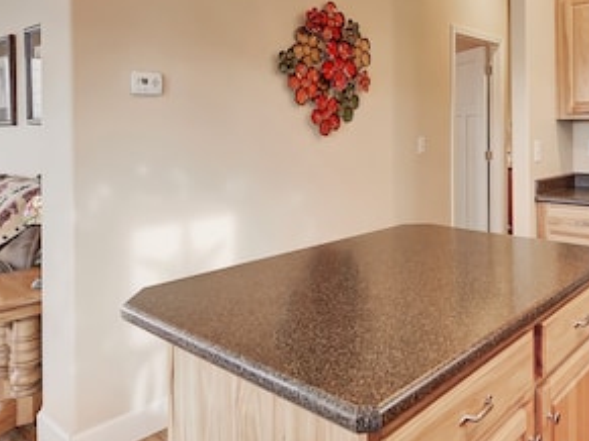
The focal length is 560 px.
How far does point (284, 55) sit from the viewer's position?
2.95 metres

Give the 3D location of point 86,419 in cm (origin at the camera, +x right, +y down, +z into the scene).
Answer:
(-77, 77, 254)

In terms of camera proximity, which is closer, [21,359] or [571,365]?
[571,365]

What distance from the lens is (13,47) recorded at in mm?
4371

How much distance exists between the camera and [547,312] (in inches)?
48.8

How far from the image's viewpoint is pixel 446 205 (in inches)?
160

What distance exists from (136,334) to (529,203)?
6.65ft

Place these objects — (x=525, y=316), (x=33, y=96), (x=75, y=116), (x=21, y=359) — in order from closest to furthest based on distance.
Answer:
(x=525, y=316) < (x=75, y=116) < (x=21, y=359) < (x=33, y=96)

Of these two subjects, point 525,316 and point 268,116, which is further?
point 268,116

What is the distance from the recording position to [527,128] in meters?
2.84

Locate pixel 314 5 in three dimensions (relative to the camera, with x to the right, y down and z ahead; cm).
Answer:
(12, -121, 308)

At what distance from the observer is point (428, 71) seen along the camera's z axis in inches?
149

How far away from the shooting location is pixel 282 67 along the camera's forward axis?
9.69 feet

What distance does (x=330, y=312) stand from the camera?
48.7 inches

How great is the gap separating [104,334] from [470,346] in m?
1.90

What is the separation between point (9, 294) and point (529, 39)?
2.74m

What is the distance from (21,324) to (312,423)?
216 cm

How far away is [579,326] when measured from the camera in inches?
55.1

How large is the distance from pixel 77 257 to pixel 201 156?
0.66 meters

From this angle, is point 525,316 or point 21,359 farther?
point 21,359

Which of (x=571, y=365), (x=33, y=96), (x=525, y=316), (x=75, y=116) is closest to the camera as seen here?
(x=525, y=316)

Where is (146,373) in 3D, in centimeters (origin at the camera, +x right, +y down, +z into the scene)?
(-59, 64, 269)

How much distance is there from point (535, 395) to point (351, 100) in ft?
7.63
